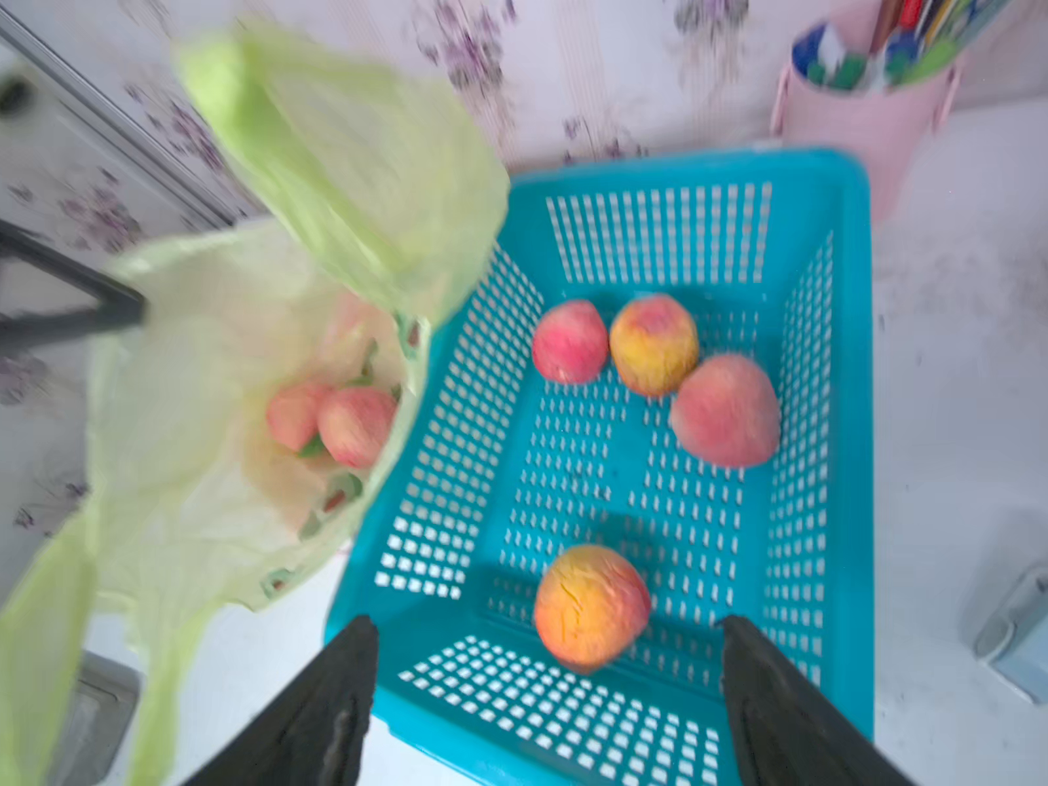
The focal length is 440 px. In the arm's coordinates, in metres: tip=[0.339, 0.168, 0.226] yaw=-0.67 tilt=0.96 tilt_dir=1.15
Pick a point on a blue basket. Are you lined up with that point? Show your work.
Blue basket: at (691, 168)
Where the gripper would land if lowered vertically: (657, 630)
Offset right in the picture ≈ 0.060 m
Offset up in the picture ≈ 0.268 m
Picture right, in the arm's axes = (cos(yaw), sin(yaw)) = (cos(-0.67), sin(-0.67)) = (0.784, -0.621)
Picture up, in the arm's axes = (-sin(yaw), cos(yaw)) = (0.621, 0.784)
Move = offset right * picture right + offset up * picture up = 0.060 * (0.784, -0.621) + 0.268 * (0.621, 0.784) = (0.213, 0.173) m
New position = tip + move = (0.339, 0.168) + (0.213, 0.173) = (0.552, 0.341) m
Length of the move = sqrt(0.213^2 + 0.173^2) = 0.274 m
Lined up (within 0.02 m)? 0.274 >= 0.02, so no
